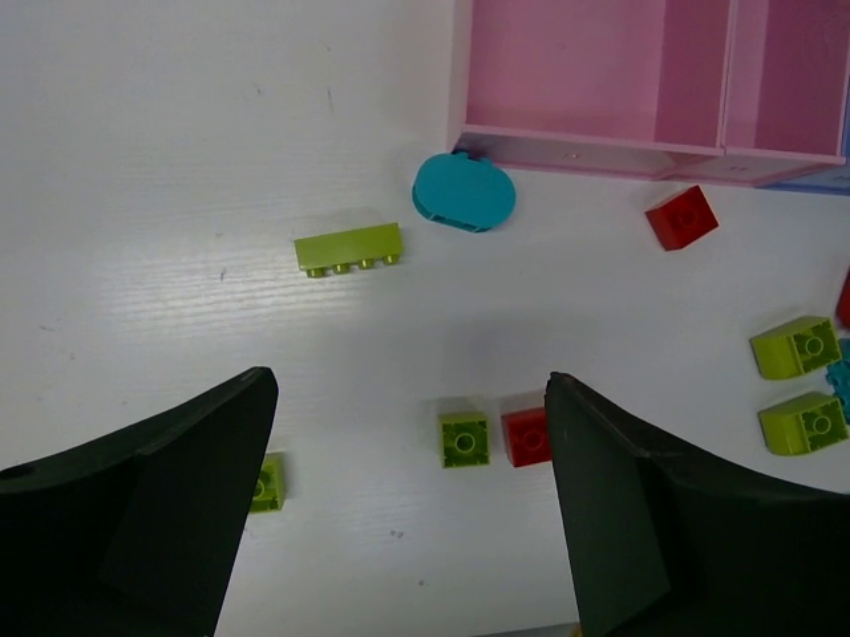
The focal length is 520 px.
Question: If the photo were read like a map with north at the top, which of the small lime green brick at pixel (x=801, y=425) or the long lime green brick at pixel (x=338, y=251) would be further south?
Answer: The small lime green brick.

Question: Copying the photo's arrangement of the long lime green brick at pixel (x=338, y=251) and the small lime green brick at pixel (x=801, y=425) onto a shelf, which side would the long lime green brick at pixel (x=338, y=251) occupy, left or right?
Answer: Left.

Question: Looking through the wrist camera, on which side of the gripper would you find the long lime green brick at pixel (x=338, y=251): left or right?
Answer: Left.

Question: If pixel rows were numbered from the bottom of the photo upward, which of the long lime green brick at pixel (x=338, y=251) or the small lime green brick at pixel (x=801, y=425) would sit on a higher-numbered row?
Answer: The long lime green brick.

